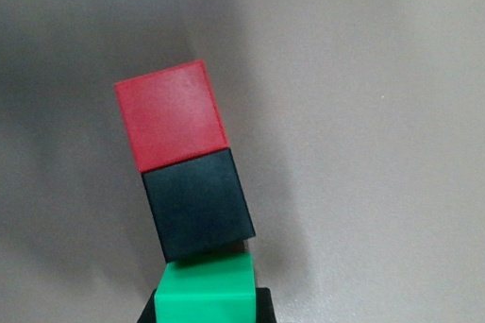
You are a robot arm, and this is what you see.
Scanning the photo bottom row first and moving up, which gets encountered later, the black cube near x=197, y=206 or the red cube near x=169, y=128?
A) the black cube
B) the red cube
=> B)
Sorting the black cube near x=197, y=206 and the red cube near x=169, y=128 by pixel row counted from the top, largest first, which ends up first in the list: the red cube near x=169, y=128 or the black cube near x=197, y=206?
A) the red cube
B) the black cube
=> B)
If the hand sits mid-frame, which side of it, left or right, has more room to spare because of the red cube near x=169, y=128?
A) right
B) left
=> A)
